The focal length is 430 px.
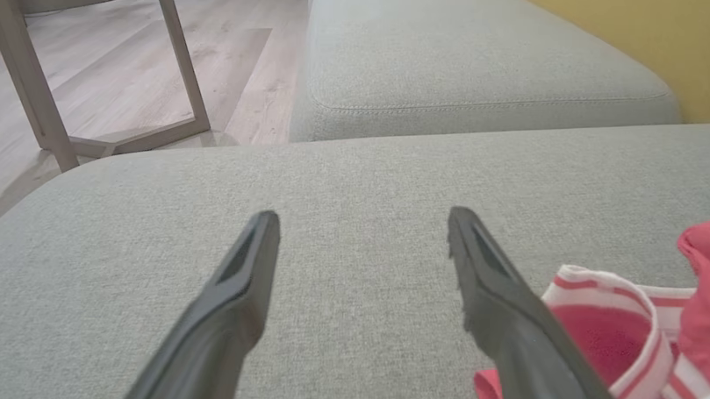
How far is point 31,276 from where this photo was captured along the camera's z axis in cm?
27.3

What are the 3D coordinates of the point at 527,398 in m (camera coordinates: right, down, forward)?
(0.027, 0.031, 0.067)

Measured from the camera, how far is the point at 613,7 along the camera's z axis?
2.559 ft

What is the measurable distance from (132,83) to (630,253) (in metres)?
1.756

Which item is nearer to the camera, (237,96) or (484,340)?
(484,340)

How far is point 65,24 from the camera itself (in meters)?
2.475

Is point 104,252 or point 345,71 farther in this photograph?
point 345,71

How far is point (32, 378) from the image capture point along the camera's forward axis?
8.30 inches

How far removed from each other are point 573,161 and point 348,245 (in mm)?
210

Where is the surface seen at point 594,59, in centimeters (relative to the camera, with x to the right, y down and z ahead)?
(36.9, -21.7, 64.0)

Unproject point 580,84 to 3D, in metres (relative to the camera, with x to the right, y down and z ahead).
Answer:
(0.314, -0.160, 0.580)

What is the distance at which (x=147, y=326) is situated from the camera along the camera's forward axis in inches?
9.11

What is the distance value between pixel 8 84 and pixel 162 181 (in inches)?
71.78

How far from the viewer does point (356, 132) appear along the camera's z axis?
1.849ft

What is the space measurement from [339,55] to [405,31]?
13.5 centimetres

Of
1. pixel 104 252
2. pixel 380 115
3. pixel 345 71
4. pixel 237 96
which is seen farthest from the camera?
pixel 237 96

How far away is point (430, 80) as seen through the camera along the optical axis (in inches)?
23.12

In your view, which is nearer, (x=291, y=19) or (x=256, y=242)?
(x=256, y=242)

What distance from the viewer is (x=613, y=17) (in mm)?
780

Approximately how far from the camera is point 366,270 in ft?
0.831

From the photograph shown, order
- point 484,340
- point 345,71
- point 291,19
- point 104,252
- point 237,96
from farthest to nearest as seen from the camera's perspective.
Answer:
point 291,19, point 237,96, point 345,71, point 104,252, point 484,340

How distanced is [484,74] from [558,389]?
591 millimetres

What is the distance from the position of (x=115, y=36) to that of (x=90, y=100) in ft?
3.125
